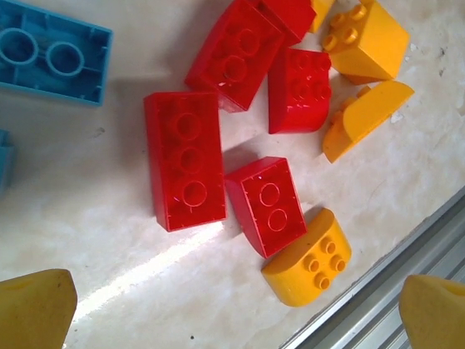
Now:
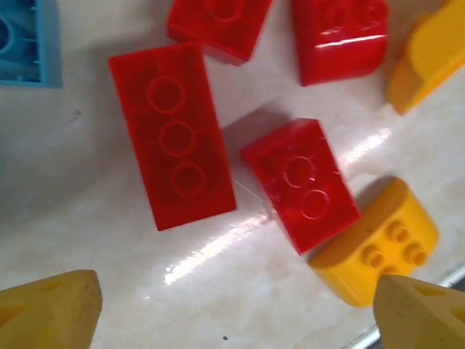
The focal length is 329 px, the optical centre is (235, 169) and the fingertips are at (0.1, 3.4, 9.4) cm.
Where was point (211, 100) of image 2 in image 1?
[219, 135]
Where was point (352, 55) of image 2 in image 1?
[306, 117]
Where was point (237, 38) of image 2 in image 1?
[240, 94]
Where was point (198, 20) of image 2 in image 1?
[217, 77]
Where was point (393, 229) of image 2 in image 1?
[326, 243]
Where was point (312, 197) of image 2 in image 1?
[276, 214]
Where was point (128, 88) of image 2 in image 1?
[161, 117]
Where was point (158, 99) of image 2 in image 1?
[181, 129]
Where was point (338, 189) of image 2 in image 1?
[293, 210]
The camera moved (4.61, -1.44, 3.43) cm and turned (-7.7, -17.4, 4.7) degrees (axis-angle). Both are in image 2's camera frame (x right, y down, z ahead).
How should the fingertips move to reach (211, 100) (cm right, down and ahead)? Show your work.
Match in image 1: (219, 135)
Lens distortion: small
Without the rotation = (219, 135) rotated by (7.7, 17.4, -4.7) degrees = (317, 85)
Parallax in x = 317 - 211 = 106 px
Pixels from centre = 317 - 235 = 82 px
Depth = (focal length * move right - pixels from centre * move ahead) / parallax = (329 * 4.61 - 82 * 3.43) / 106 = (1516.69 - 281.26) / 106 = 1235.43 / 106 = 11.7 cm
Right of the camera = (x - centre x) * depth / focal length = (211 - 235) * 11.7 / 329 = -0.9 cm
Down from the camera = (y - centre y) * depth / focal length = (100 - 169) * 11.7 / 329 = -2.5 cm
From the fingertips = (right, down, depth) - fingertips = (-0.9, -2.5, 11.7) - (0.1, 3.4, 9.4) = (-1.0, -5.9, 2.3) cm
Between the fingers? no
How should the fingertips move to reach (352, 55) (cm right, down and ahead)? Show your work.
Match in image 1: (306, 117)
Lens distortion: small
Without the rotation = (306, 117) rotated by (7.7, 17.4, -4.7) degrees = (419, 49)
Parallax in x = 419 - 352 = 67 px
Pixels from centre = 419 - 235 = 184 px
Depth = (focal length * move right - pixels from centre * move ahead) / parallax = (329 * 4.61 - 184 * 3.43) / 67 = (1516.69 - 631.12) / 67 = 885.57 / 67 = 13.2 cm
Right of the camera = (x - centre x) * depth / focal length = (352 - 235) * 13.2 / 329 = 4.7 cm
Down from the camera = (y - centre y) * depth / focal length = (55 - 169) * 13.2 / 329 = -4.6 cm
From the fingertips = (right, down, depth) - fingertips = (4.7, -4.6, 13.2) - (0.1, 3.4, 9.4) = (4.6, -8.0, 3.8) cm
Between the fingers? no
